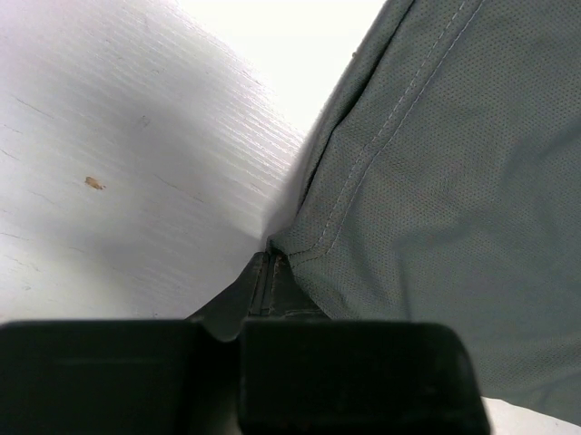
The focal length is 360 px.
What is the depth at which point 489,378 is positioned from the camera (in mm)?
204

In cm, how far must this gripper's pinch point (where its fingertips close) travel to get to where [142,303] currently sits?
5.9

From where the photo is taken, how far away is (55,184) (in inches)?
4.94

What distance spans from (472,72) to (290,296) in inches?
4.26

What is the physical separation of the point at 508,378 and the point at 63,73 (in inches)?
10.34

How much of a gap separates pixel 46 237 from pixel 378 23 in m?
0.142

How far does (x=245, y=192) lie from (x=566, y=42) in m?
0.131

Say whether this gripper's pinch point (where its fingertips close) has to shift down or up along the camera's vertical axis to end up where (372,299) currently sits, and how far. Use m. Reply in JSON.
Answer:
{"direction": "down", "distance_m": 0.020}

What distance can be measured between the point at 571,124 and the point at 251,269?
142 mm

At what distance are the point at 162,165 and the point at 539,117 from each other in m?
0.149

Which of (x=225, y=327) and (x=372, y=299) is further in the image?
(x=372, y=299)

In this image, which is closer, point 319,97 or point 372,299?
point 319,97

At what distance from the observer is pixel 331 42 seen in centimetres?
11.9

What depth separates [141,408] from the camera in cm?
3.0

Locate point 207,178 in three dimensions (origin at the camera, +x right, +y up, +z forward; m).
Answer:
(-0.028, 0.016, 0.133)

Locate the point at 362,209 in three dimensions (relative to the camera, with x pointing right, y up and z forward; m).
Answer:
(0.033, 0.005, 0.148)

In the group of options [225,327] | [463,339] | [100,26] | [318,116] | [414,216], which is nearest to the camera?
[225,327]

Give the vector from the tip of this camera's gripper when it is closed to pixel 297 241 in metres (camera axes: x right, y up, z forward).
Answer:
(0.011, 0.008, 0.000)

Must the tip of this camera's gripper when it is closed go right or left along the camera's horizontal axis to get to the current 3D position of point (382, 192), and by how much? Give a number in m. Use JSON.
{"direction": "right", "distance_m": 0.046}

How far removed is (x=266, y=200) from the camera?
141mm

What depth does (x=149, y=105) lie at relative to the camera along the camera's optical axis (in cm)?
11.9

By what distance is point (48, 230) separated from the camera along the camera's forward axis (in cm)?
13.2

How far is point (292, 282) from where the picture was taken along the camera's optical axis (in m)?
0.107

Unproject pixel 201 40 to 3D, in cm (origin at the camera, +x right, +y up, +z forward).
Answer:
(-2.6, 5.8, 11.3)

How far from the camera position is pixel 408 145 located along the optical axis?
0.140m

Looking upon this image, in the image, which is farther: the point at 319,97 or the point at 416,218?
the point at 416,218

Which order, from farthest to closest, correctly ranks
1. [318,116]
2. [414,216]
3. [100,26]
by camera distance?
[414,216], [318,116], [100,26]
